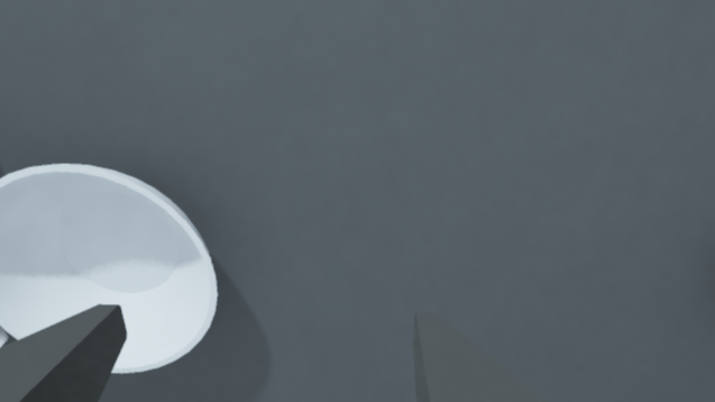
Prompt: Is the spot at 338,20 more remote from the camera than the bowl near 102,259?
Options: Yes | No
Response: No

Prompt: distance camera the spot at 336,111
Options: 23.7 cm | 51.1 cm | 110.0 cm | 11.0 cm
Response: 23.7 cm

Prompt: Is the spot at 43,312 more than 10 cm from where the picture was taken?
Options: Yes | No
Response: Yes

Prompt: Give the depth of the spot at 643,85 relative to the camera.
Options: 23.0 cm | 10.5 cm | 4.8 cm | 2.2 cm
Response: 23.0 cm

